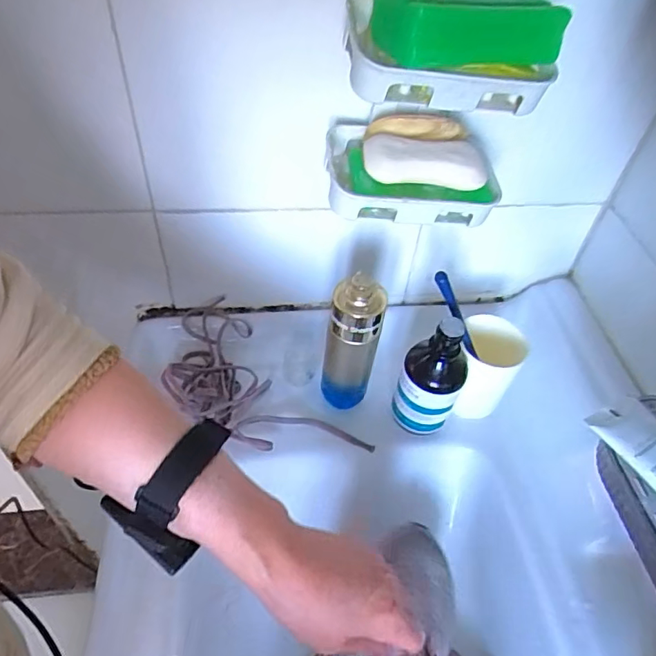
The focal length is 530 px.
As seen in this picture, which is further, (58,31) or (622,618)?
(622,618)

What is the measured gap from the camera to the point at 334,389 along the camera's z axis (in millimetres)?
519

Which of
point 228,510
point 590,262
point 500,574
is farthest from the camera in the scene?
point 590,262

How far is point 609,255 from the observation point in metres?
0.524

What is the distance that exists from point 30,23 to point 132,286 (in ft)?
0.773

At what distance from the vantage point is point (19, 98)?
421 millimetres

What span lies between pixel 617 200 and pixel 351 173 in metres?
0.267

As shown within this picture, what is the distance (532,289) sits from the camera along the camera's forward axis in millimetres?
581

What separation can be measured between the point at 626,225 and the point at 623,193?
0.097ft

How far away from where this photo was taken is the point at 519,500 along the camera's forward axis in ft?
1.593

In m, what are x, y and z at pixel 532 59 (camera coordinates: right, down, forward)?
(0.119, -0.157, 0.311)

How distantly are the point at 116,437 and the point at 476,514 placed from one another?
33.9 cm

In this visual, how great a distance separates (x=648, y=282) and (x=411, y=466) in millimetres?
279

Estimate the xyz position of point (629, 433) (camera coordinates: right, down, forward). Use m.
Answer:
(0.203, 0.071, 0.358)

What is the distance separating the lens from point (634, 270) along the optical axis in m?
0.502

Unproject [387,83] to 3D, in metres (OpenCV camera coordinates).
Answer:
(0.035, -0.142, 0.308)

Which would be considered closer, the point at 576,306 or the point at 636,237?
the point at 636,237

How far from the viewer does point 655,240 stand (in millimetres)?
477

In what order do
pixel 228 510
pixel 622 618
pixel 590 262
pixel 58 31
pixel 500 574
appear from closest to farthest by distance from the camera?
pixel 228 510
pixel 58 31
pixel 622 618
pixel 500 574
pixel 590 262

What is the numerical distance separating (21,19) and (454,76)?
0.307 m

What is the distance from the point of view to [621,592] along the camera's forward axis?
1.391 ft

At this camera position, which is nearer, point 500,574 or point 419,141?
point 419,141

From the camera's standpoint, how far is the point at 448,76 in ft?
0.997
